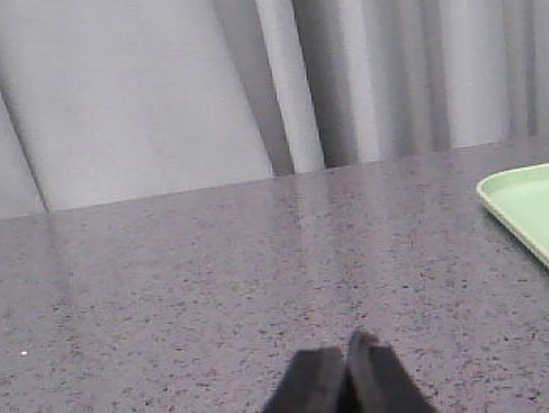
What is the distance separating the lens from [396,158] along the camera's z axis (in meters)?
0.654

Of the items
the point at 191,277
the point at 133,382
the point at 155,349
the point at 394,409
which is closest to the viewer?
the point at 394,409

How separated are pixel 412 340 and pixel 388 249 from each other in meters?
0.117

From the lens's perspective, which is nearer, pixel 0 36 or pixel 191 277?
pixel 191 277

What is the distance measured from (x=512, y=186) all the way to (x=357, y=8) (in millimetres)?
200

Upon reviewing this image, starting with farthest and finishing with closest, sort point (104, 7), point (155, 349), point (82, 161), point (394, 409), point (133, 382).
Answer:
point (82, 161) > point (104, 7) > point (155, 349) > point (133, 382) > point (394, 409)

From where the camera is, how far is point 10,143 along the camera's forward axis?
0.651 metres

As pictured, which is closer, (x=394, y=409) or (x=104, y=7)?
(x=394, y=409)

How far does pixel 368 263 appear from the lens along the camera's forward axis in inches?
17.25

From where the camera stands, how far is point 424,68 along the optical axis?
0.651m

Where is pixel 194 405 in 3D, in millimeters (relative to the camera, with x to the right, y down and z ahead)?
(-33, 83, 323)

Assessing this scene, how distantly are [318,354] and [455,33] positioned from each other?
1.824 ft

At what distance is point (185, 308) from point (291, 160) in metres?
0.269

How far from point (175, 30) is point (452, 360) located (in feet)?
1.300

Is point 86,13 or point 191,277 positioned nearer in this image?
point 191,277

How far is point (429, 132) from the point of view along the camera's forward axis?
0.668 metres

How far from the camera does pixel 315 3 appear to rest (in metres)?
0.629

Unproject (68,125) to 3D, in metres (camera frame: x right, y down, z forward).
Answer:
(-0.168, -0.066, 0.651)

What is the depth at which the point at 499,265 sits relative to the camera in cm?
40.2

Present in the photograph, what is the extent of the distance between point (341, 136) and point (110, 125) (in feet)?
0.635

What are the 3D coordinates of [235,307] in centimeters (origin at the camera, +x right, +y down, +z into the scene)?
(-2.1, 5.4, 41.2)

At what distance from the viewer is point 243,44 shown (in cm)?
63.8

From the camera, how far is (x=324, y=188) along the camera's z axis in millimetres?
602
